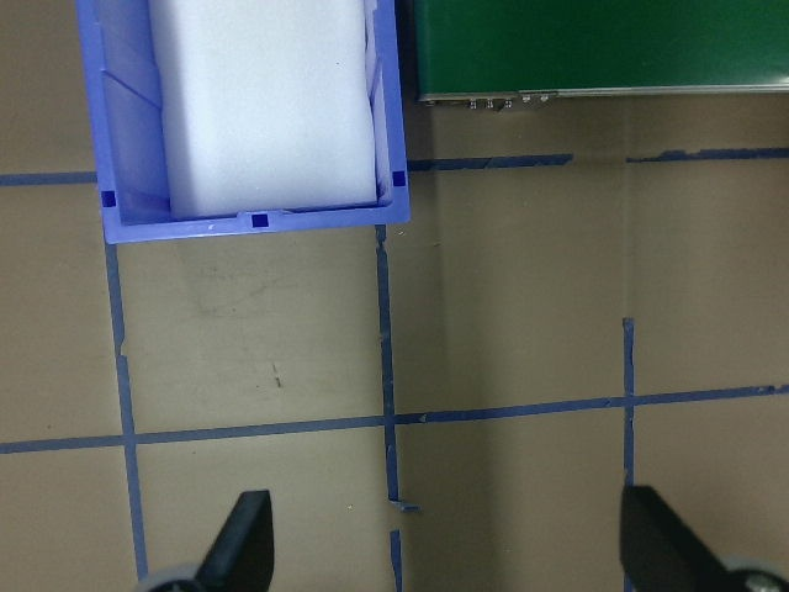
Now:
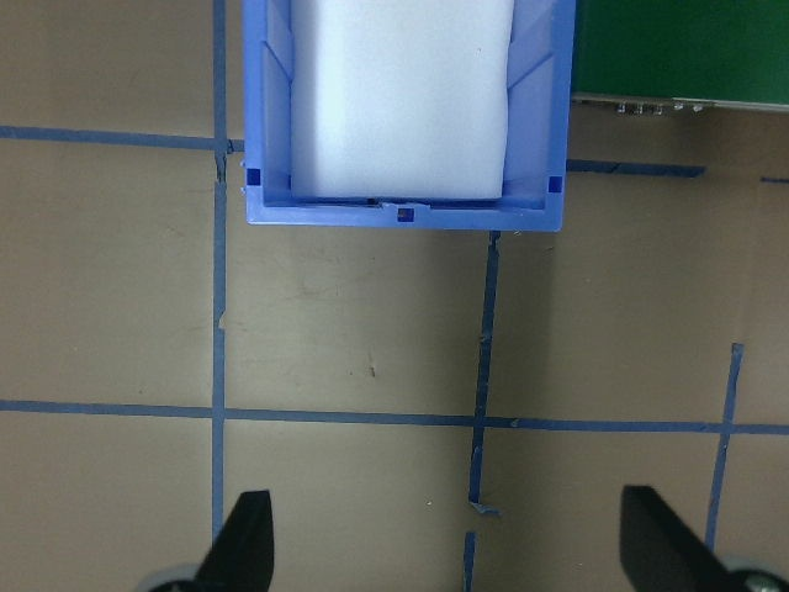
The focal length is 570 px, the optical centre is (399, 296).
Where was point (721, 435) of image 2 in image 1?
[626, 408]
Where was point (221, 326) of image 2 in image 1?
[123, 353]
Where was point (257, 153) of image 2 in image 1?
[109, 176]
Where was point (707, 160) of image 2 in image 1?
[572, 148]
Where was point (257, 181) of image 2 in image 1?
[112, 203]
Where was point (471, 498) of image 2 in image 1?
[391, 497]
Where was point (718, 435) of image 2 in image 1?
[622, 409]
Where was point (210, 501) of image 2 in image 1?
[130, 529]
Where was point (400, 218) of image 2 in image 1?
[254, 224]
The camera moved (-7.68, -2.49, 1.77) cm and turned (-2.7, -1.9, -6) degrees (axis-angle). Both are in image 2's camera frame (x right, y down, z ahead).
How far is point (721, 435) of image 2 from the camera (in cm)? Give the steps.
Match in image 1: (626, 408)
Lens distortion: small
With the camera's turn undone = (626, 408) rotated by (2.7, 1.9, 6) degrees = (634, 406)
Disparity in x = 634 - 721 = -87 px
Pixels from centre = 634 - 399 = 235 px
Depth = (focal length * move right - pixels from centre * move ahead) / disparity = (570 * (-7.68) - 235 * 1.77) / (-87) = (-4377.6 - 415.95) / (-87) = -4793.55 / (-87) = 55.1 cm
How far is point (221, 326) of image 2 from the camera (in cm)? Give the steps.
Match in image 1: (123, 353)
Lens distortion: small
With the camera's turn undone = (123, 353) rotated by (2.7, 1.9, 6) degrees = (144, 298)
Disparity in x = 144 - 221 = -77 px
Pixels from centre = 144 - 399 = -255 px
Depth = (focal length * move right - pixels from centre * move ahead) / disparity = (570 * (-7.68) - (-255) * 1.77) / (-77) = (-4377.6 - (-451.35)) / (-77) = -3926.25 / (-77) = 51.0 cm
